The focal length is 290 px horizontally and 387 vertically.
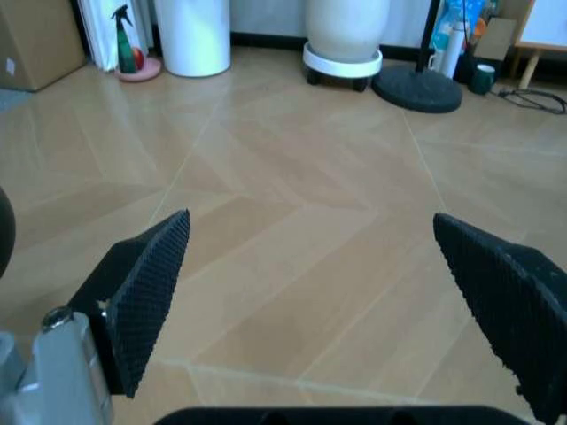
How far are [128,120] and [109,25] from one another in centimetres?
52.2

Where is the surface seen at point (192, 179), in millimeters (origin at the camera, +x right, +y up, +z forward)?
(-273, 80, 881)

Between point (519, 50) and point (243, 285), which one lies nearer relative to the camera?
point (243, 285)

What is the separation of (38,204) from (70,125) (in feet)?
1.284

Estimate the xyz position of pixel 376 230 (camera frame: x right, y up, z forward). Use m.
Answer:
(0.255, -0.033, 0.773)

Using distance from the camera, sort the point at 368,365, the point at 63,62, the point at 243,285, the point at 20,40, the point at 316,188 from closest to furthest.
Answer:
1. the point at 368,365
2. the point at 243,285
3. the point at 316,188
4. the point at 20,40
5. the point at 63,62

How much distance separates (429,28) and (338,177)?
0.816 meters

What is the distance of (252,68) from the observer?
1539 mm

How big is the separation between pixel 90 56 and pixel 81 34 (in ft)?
0.274

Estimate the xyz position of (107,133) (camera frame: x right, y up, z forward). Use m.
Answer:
(-0.635, 0.221, 1.041)

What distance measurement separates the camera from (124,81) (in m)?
1.354

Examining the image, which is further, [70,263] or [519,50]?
[519,50]

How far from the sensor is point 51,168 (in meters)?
0.886

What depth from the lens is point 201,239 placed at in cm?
72.0

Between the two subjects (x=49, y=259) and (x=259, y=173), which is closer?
(x=49, y=259)

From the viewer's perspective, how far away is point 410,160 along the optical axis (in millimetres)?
1006

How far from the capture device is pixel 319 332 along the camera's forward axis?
1.887 ft

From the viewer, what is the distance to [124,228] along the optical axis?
0.732m

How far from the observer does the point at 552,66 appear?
5.390 feet

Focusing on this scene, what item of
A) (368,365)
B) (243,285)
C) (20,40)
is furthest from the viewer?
(20,40)

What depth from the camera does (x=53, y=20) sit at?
128.5 cm

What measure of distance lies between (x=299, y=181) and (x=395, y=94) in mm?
695

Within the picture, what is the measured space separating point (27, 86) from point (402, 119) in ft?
5.253
